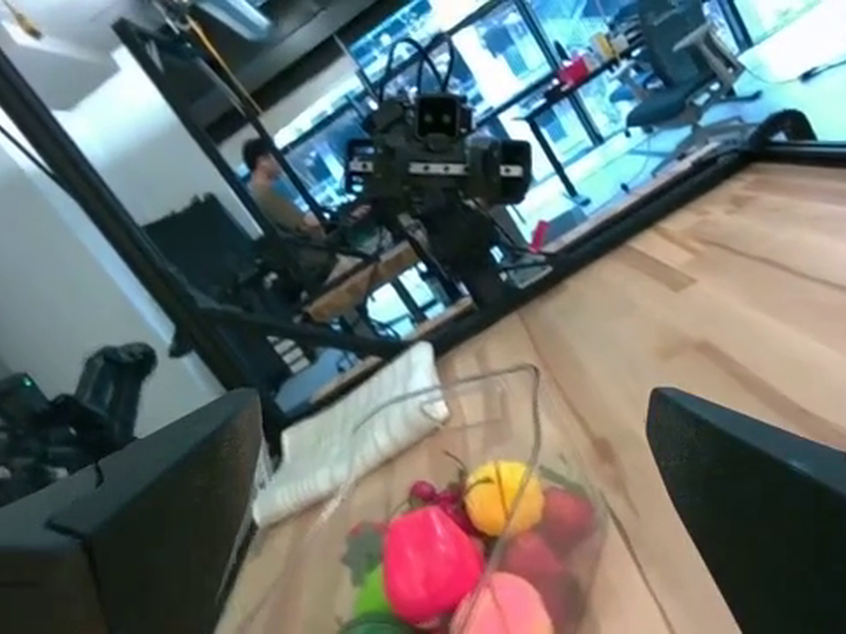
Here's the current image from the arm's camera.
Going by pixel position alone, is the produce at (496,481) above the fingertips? No.
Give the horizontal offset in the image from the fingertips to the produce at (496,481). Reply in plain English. 3.7 centimeters to the right, roughly.
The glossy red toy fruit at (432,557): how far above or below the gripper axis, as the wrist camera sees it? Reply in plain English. A correction of 17.7 centimeters down.
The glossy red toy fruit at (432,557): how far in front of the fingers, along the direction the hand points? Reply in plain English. Looks like 14.8 centimeters.
